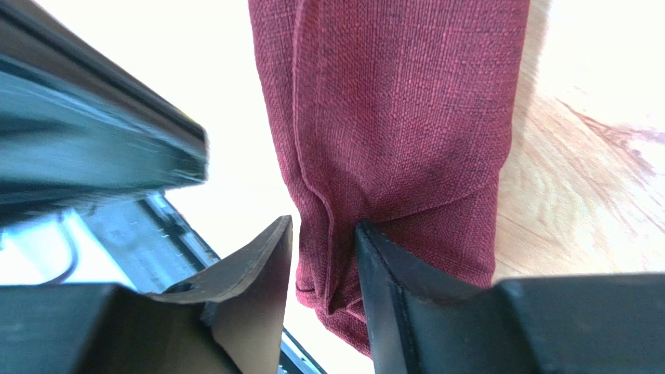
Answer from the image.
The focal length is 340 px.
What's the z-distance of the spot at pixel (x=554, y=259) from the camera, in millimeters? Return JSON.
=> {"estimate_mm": 115}
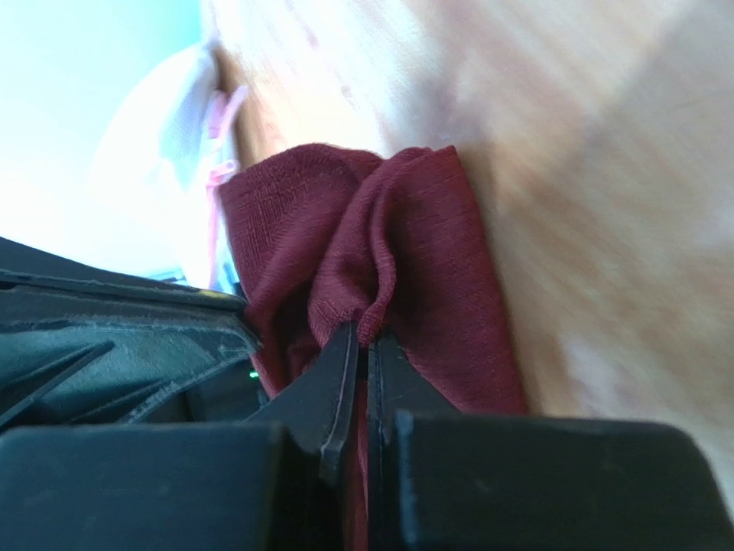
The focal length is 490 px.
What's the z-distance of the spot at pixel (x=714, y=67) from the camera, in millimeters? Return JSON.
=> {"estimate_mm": 82}
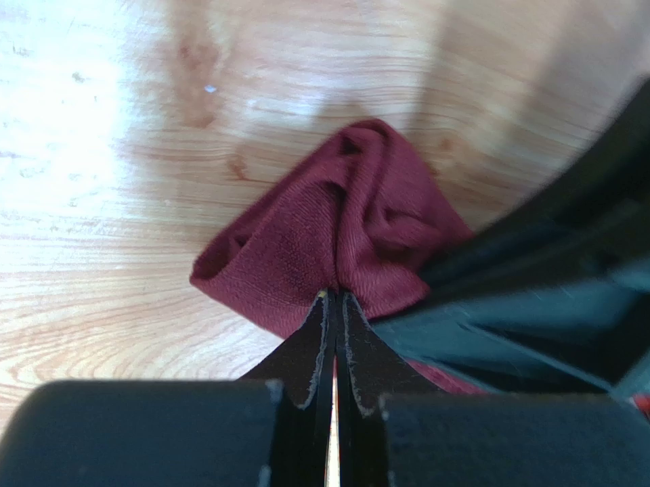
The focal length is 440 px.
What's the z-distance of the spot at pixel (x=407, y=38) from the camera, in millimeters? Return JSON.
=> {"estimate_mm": 143}
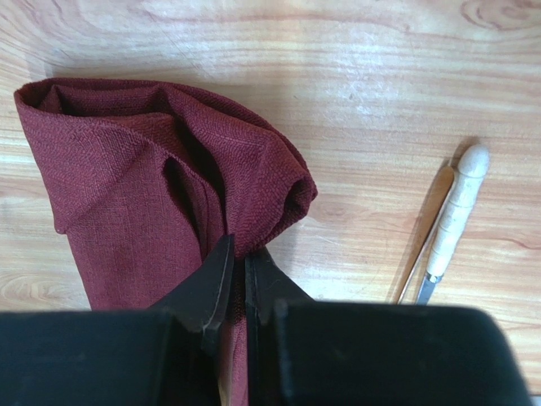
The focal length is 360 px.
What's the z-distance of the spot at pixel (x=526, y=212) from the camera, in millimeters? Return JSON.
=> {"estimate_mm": 191}
